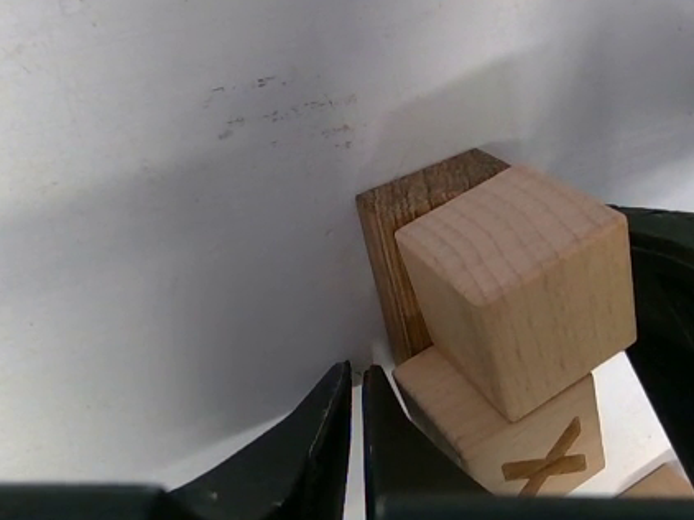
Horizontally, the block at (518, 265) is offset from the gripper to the right.
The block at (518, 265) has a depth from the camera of 10 cm.
